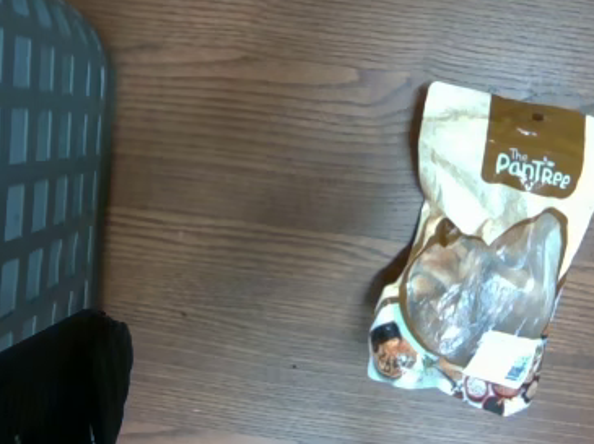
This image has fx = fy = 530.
* **the barcode near <518, 368> forward offset from fingertips along the approach axis (centimetres):** 19.8
* **finger-to-packet near <521, 161> gap (centimetres):** 27.7
* **Own-frame vertical gripper shift toward the barcode near <518, 368>:** down
* **the barcode near <518, 368> left or right of hand:** right
